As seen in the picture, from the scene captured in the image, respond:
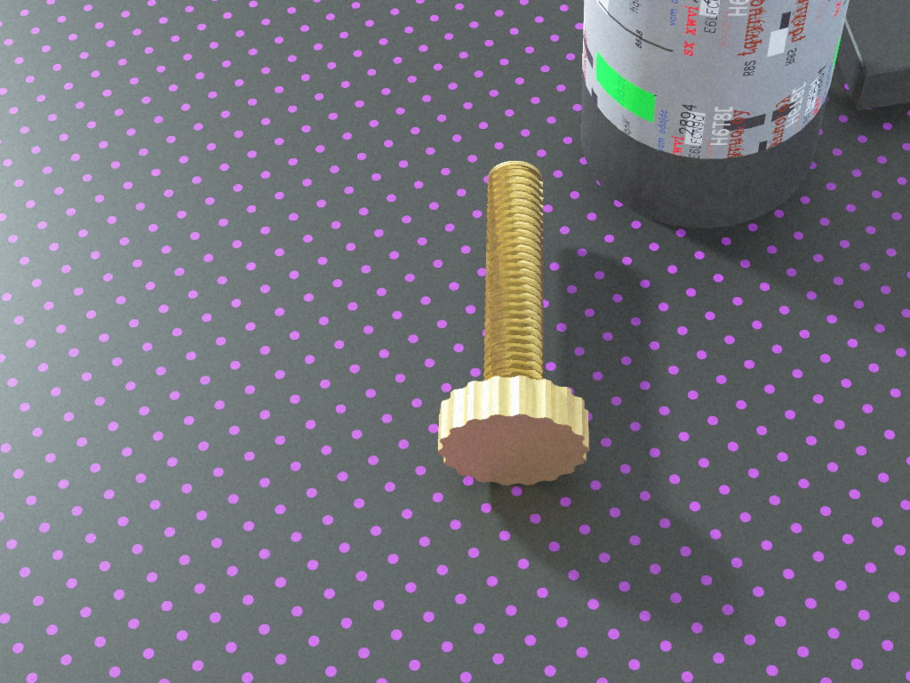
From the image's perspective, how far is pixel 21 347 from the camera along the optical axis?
570 mm

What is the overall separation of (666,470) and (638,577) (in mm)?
40

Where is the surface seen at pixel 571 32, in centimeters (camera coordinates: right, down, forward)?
(4.6, -12.2, 63.7)

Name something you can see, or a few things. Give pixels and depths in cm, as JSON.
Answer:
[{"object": "bolt", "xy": [514, 394], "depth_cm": 49.5}]

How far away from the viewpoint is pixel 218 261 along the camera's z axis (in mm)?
585

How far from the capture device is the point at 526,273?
538 millimetres

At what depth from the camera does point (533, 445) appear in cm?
50.8

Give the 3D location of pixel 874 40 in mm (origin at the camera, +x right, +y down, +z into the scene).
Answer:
(157, -112, 599)

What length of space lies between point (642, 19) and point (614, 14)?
0.045 feet

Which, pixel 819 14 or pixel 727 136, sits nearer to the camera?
pixel 819 14

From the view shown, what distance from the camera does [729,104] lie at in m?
0.525

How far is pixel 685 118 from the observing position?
53.4 centimetres

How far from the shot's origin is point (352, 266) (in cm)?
58.2

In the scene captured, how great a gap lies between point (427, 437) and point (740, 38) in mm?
166

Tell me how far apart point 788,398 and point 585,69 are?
0.135 metres

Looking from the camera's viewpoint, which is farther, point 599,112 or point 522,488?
point 599,112

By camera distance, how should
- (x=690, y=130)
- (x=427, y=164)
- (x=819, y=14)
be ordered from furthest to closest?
(x=427, y=164) → (x=690, y=130) → (x=819, y=14)

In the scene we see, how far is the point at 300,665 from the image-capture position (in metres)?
0.501
